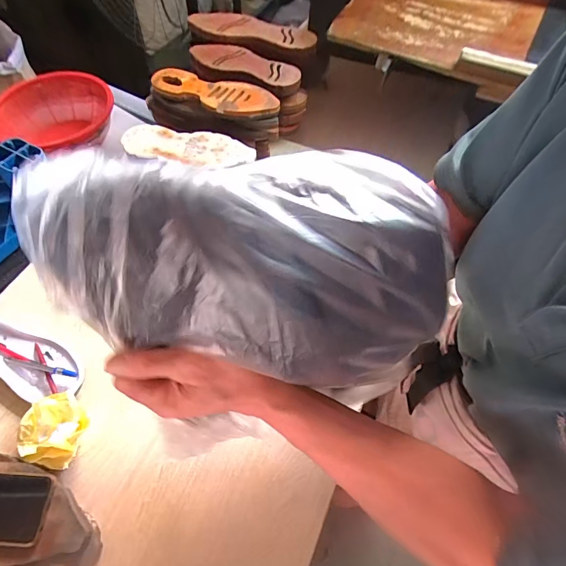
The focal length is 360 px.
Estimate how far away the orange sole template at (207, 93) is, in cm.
74.9
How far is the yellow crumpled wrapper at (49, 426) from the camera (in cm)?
53.6
